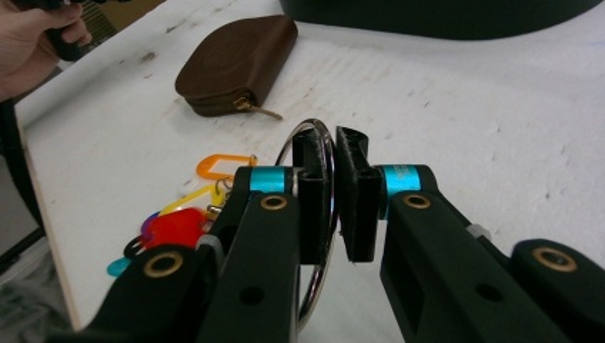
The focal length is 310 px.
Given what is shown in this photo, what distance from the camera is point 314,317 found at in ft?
0.436

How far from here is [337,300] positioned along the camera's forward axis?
134 mm

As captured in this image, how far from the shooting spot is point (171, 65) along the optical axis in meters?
0.351

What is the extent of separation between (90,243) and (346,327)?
183 mm

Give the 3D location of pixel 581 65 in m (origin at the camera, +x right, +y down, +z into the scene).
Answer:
(0.152, -0.058, 0.168)

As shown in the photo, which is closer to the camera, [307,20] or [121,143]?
[121,143]

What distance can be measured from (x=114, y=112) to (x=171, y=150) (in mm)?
130

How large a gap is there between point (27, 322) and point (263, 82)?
0.310 meters

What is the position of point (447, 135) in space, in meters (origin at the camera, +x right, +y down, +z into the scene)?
(0.079, -0.020, 0.169)

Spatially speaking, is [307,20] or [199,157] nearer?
[199,157]

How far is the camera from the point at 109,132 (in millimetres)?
301

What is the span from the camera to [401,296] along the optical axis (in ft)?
0.235

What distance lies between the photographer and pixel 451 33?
8.37 inches

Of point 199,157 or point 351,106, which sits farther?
point 199,157

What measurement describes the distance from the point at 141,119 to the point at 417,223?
29.5 cm

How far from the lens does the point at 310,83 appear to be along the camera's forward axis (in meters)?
0.240

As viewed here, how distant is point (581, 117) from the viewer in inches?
5.87

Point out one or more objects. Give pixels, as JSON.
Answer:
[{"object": "ring", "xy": [314, 135]}]
